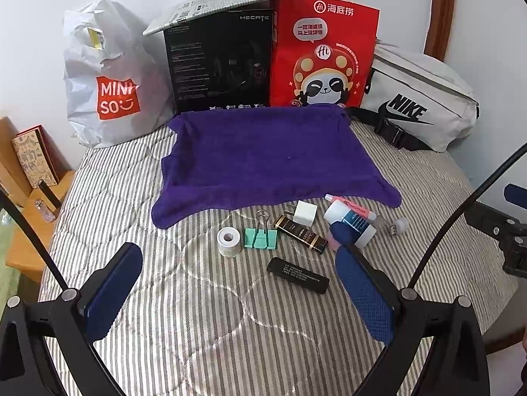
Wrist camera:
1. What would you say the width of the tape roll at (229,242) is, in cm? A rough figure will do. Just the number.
3
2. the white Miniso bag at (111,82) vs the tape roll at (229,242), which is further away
white Miniso bag
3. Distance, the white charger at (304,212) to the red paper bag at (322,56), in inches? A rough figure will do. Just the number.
13
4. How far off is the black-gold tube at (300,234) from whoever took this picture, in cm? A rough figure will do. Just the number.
30
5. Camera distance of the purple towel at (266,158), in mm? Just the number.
407
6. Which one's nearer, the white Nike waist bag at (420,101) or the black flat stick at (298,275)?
black flat stick
